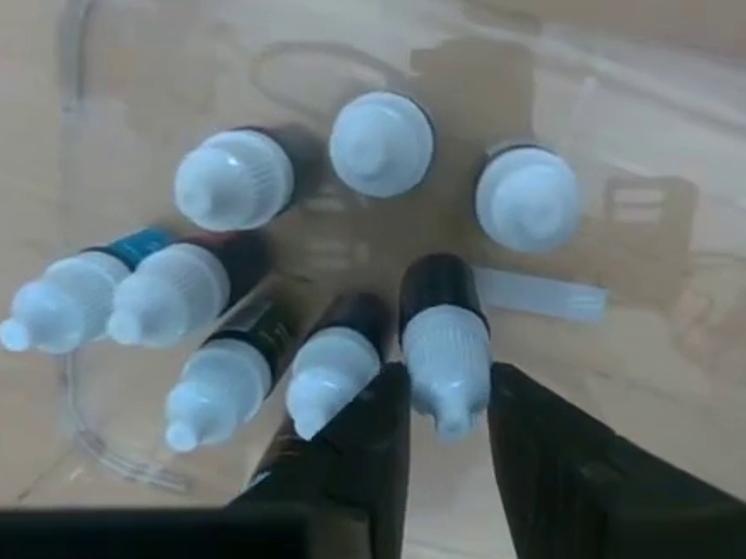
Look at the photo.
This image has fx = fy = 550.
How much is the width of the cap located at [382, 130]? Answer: 1.8cm
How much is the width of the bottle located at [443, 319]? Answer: 1.7cm
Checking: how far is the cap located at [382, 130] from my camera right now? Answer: 8.8cm
